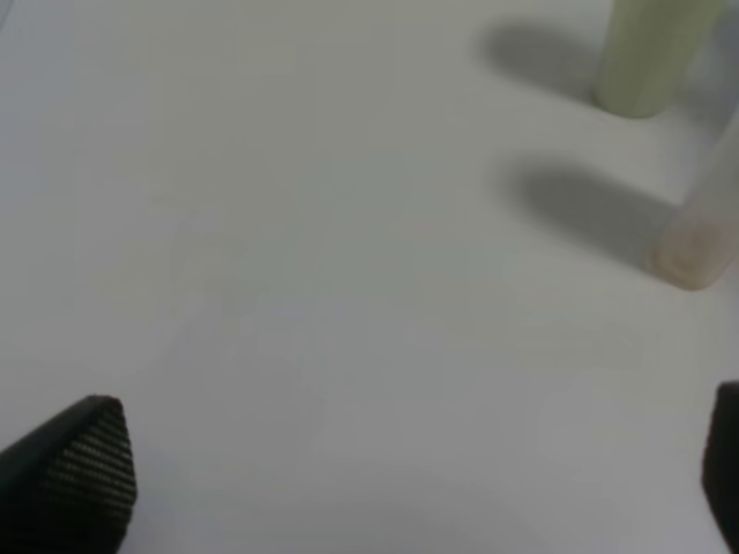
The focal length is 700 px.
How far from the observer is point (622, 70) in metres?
0.447

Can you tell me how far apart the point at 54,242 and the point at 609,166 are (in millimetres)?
330

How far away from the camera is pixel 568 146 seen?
1.488 feet

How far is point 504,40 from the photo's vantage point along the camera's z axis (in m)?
0.531

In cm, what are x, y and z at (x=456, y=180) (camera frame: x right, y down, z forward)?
(5.4, -5.7, 43.0)

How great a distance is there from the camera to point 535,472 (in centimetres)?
31.0

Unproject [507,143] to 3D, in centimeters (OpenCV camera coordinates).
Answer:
(9.0, -8.3, 45.4)

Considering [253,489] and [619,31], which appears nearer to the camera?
[253,489]

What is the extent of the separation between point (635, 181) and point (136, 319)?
0.302 meters

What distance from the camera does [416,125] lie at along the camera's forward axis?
464 mm

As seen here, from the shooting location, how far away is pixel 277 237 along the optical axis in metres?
0.396

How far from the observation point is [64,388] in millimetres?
330

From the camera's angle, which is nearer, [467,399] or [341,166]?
[467,399]

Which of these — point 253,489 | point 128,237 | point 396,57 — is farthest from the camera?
point 396,57

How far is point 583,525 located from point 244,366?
0.550 ft

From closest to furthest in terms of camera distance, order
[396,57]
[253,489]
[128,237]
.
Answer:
[253,489]
[128,237]
[396,57]

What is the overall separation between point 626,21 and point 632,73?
34 millimetres

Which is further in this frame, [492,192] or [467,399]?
[492,192]

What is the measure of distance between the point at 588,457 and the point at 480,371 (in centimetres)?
6.2

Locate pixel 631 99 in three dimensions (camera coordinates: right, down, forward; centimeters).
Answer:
(17.0, -11.2, 46.0)

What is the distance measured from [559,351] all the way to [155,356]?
0.653 feet

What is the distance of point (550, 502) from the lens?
0.988 feet

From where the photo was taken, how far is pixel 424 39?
0.530 meters
